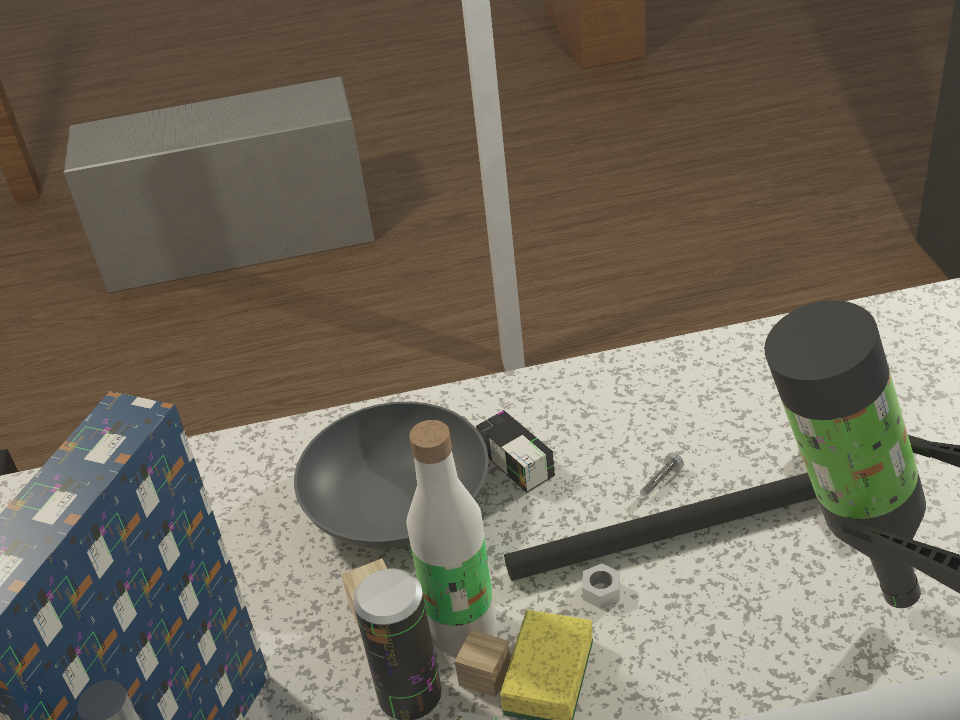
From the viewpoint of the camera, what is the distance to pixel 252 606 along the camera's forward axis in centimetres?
108.8

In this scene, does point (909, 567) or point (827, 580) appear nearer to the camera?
point (909, 567)

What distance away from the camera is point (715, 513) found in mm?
1090

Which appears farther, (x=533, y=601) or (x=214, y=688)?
(x=533, y=601)

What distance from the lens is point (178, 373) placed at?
9.257 feet

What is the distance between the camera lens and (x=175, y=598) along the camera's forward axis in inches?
34.23

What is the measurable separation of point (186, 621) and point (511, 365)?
1836 mm

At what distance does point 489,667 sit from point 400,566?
6.59 inches

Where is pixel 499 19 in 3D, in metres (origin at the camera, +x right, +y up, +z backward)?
(0.067, 1.168, -4.140)

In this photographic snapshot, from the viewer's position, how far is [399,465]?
1202 mm

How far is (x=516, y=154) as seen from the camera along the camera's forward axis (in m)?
3.44

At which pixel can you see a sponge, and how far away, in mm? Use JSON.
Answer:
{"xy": [547, 667], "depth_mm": 972}

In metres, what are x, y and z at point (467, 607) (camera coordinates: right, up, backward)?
(-0.010, -0.202, -0.987)

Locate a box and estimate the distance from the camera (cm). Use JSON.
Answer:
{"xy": [517, 451], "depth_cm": 115.7}

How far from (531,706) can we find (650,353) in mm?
470

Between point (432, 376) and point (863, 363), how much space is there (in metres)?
1.97

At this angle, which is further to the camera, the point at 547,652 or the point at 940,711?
the point at 547,652

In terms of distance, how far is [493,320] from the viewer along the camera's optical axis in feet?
9.38

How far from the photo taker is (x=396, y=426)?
121.5cm
